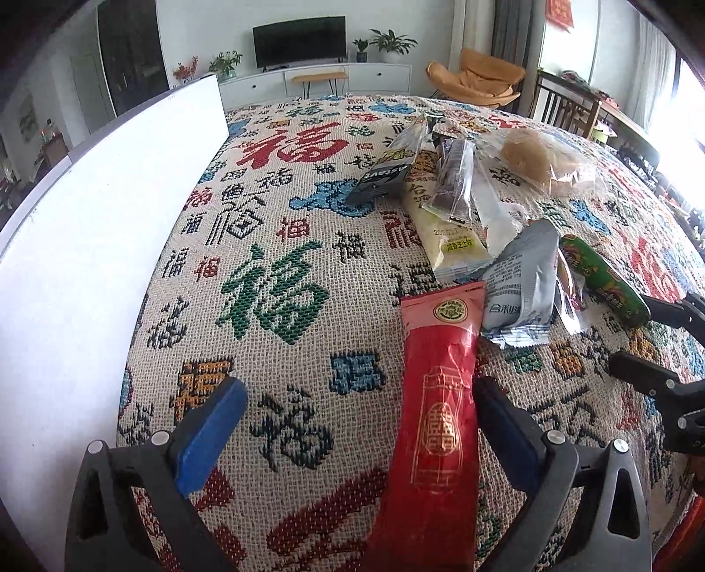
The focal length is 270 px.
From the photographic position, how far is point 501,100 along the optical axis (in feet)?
4.095

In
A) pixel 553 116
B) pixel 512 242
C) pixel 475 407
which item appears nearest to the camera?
pixel 475 407

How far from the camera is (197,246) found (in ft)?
0.547

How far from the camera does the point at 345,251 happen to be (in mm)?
158

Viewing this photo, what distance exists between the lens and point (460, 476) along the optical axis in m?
0.067

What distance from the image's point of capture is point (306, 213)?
0.182 m

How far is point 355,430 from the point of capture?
0.337 feet

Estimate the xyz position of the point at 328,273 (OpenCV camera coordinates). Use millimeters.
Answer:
(-15, -16, 148)

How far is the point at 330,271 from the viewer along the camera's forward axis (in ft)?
0.490

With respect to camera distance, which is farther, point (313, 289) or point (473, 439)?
point (313, 289)

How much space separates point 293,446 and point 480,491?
81 mm

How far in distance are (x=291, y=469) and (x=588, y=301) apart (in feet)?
0.667

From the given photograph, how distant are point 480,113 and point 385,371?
516 mm

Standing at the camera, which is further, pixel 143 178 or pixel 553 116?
pixel 553 116

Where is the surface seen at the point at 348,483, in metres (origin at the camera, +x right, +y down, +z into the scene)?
(-0.003, 0.071, 0.089)

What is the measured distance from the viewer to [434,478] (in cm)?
6.7

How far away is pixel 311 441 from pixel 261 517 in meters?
0.041

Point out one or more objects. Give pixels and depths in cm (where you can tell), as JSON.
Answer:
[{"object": "white board", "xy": [101, 247]}, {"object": "grey packet", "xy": [524, 282], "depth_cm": 10.6}]
